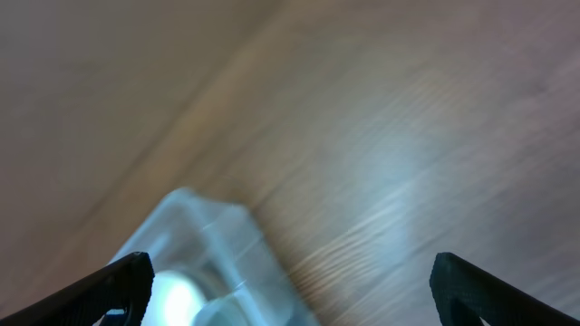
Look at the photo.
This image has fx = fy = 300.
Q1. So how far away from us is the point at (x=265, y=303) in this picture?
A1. 43.6 centimeters

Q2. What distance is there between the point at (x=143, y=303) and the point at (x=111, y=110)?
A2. 50.9 centimeters

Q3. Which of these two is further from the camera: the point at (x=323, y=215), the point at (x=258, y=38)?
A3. the point at (x=258, y=38)

